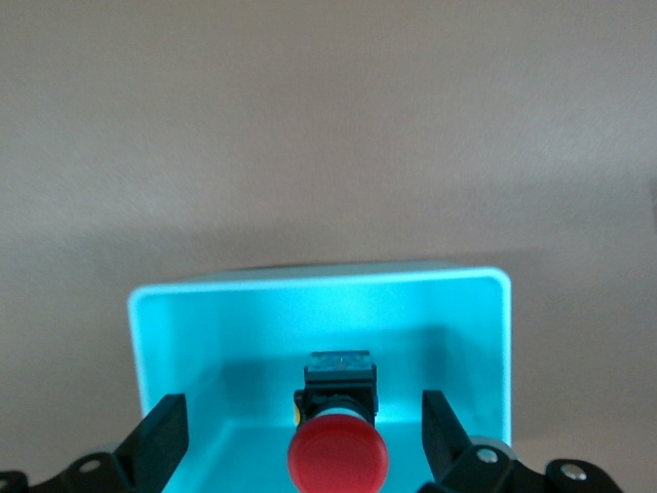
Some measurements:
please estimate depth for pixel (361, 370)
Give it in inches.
7.6 inches
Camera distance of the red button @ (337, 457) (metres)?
0.140 metres
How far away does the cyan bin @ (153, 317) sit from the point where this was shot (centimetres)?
16.0 centimetres
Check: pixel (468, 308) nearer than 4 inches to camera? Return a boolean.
false
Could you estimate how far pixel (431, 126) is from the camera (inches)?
8.1 inches
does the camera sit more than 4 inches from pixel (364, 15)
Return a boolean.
true
